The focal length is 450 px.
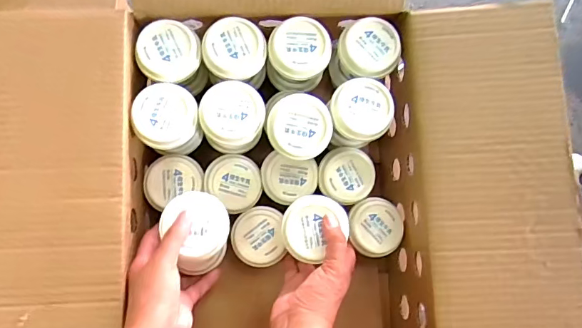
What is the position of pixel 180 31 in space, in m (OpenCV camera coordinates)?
(-0.122, -0.146, 0.499)

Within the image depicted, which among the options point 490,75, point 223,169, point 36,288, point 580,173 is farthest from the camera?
point 580,173

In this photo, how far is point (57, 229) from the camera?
0.444 metres

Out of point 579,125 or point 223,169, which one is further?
point 579,125

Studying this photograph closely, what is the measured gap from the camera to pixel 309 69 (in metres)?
0.504

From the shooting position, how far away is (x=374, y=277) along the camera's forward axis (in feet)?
1.987

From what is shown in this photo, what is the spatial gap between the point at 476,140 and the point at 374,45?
0.500ft

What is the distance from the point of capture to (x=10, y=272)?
1.428ft

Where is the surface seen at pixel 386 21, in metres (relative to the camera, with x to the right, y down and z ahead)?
(0.108, -0.163, 0.514)

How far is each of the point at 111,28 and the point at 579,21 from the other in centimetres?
136.6

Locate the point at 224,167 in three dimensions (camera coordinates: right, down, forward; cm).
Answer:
(-8.1, 0.4, 54.5)

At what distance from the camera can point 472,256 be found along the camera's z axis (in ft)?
1.522

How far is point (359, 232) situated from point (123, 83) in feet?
1.037

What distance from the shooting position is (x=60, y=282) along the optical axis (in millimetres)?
440

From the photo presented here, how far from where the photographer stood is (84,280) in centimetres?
43.9

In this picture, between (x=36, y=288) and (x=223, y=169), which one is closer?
(x=36, y=288)

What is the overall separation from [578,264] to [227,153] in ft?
1.295

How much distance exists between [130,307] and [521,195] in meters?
0.402

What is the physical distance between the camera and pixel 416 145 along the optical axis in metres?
0.500

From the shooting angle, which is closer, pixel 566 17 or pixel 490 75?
pixel 490 75

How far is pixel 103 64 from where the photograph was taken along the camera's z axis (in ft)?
1.527

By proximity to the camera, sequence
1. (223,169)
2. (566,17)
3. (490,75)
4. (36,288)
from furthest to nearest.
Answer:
(566,17) > (223,169) > (490,75) > (36,288)

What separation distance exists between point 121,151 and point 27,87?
0.114 meters
